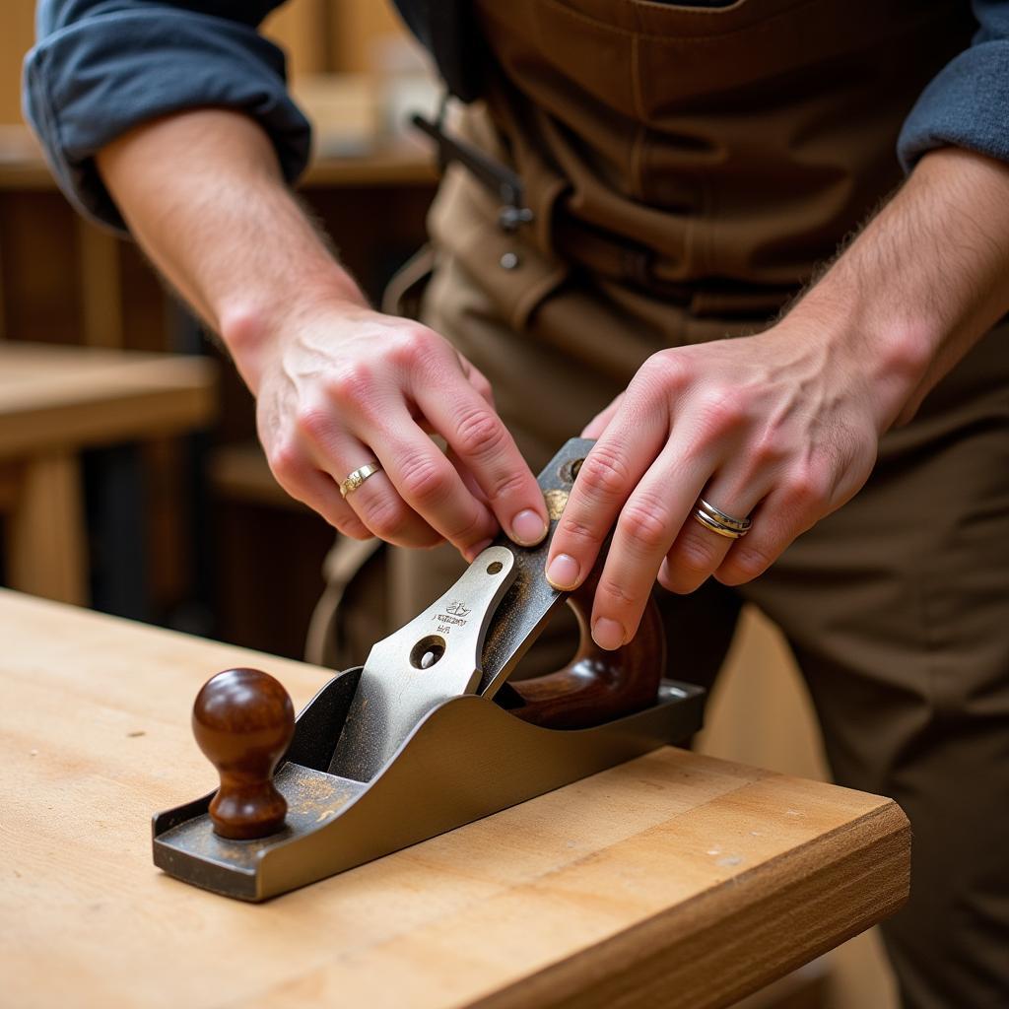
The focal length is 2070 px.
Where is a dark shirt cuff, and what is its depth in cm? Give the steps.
Pixel: (150, 87)
Endpoints: (25, 102), (283, 75)
Apparent size = √((283 − 25)² + (102 − 75)²) = 259 px
Real size ≈ 11.5 cm
Distance = focal length × real size ÷ apparent size = 2070 × 11.5 ÷ 259 = 91.9 cm
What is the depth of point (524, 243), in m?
0.966
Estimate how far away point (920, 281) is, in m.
0.764
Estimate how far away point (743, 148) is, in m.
0.878
